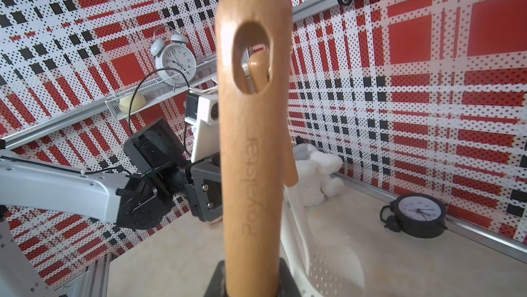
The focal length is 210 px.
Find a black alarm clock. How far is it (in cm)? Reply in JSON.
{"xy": [417, 218], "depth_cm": 42.8}
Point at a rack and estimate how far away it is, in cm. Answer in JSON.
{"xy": [156, 90], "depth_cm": 62.2}
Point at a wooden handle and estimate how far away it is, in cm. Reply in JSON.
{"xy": [254, 14], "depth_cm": 4.9}
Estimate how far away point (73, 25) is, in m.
0.547
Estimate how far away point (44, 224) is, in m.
0.620
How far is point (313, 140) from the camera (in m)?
0.753
